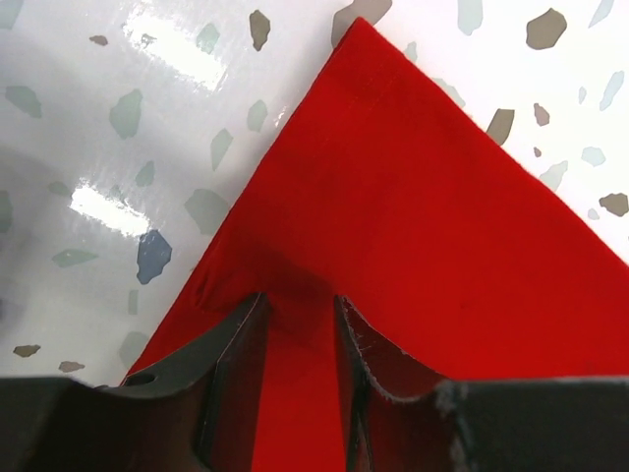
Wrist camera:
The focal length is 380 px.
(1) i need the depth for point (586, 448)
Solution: 3.0 cm
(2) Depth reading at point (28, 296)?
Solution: 14.0 cm
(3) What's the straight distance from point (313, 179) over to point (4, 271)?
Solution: 11.6 cm
